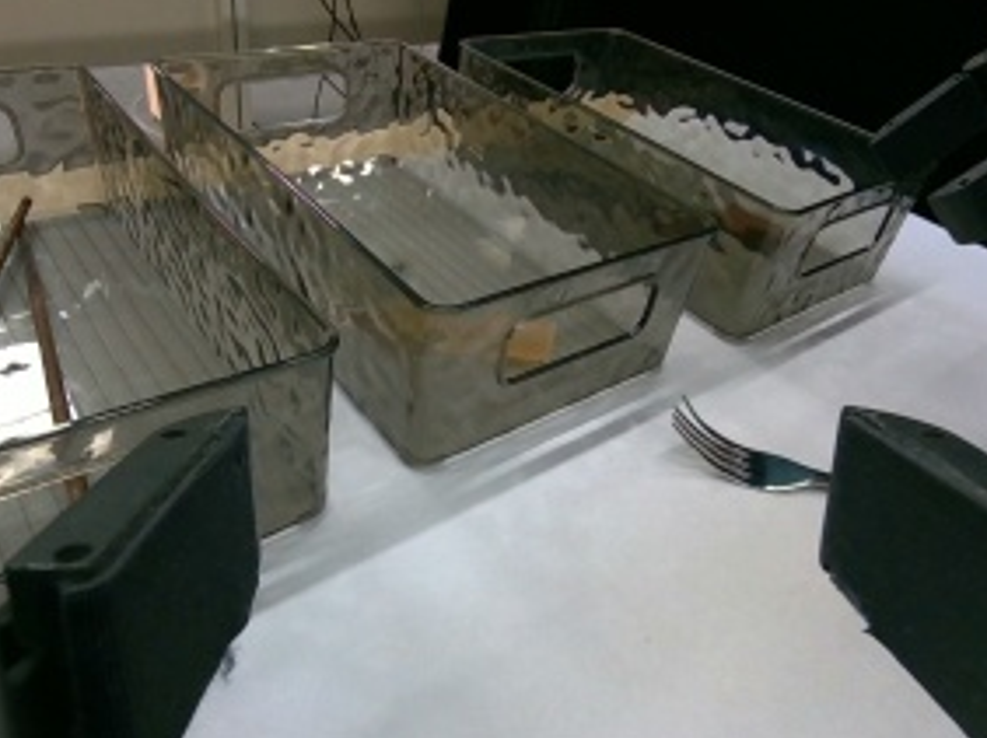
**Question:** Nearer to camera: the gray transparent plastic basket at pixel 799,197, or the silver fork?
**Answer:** the silver fork

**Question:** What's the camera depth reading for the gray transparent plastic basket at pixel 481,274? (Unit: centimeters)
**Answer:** ~41.4 centimeters

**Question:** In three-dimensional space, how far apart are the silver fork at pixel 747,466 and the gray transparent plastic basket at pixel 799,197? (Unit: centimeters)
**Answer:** ~25.6 centimeters

